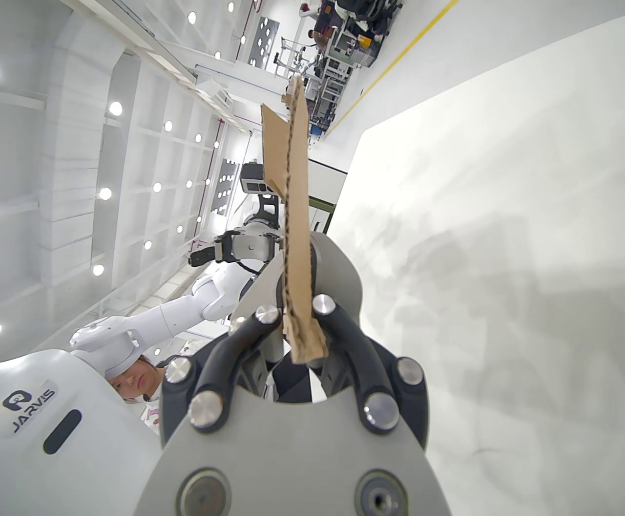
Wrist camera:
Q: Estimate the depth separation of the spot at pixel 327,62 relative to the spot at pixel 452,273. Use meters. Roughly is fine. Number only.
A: 3.6
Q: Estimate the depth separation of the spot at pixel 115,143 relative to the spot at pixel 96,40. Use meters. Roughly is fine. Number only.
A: 1.1
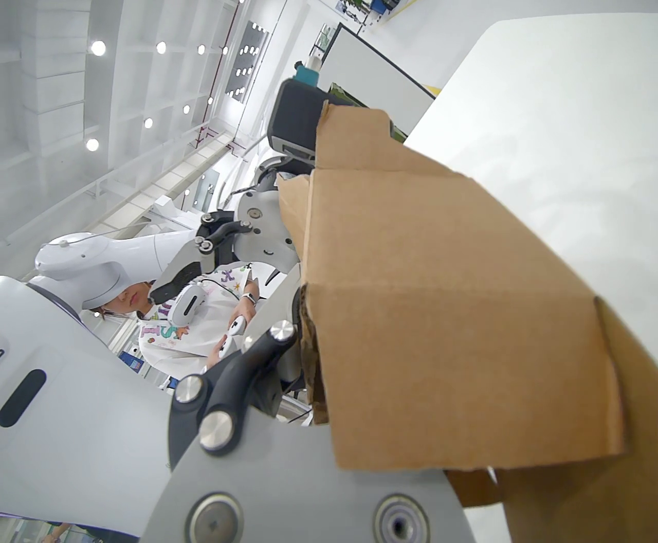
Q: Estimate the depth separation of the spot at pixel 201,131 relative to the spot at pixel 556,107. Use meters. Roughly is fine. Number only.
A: 5.8
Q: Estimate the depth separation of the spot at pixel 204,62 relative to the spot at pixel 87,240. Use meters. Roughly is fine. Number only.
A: 4.5
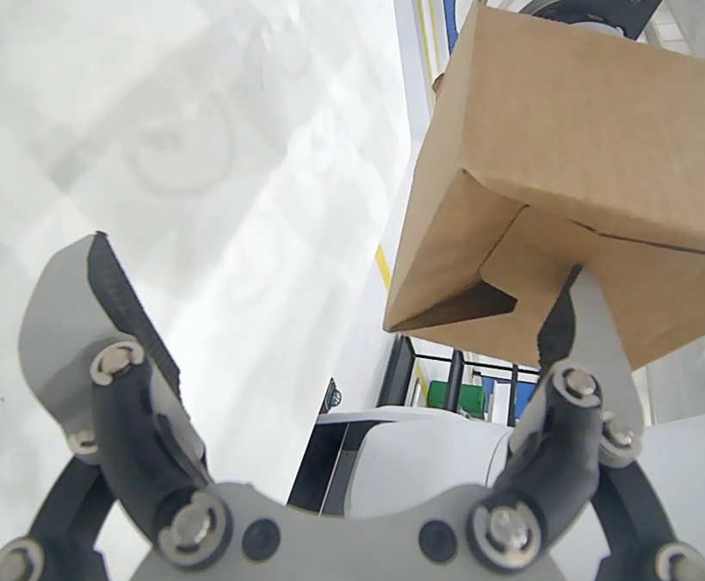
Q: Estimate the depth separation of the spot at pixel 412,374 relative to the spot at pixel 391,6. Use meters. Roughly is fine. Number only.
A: 2.4
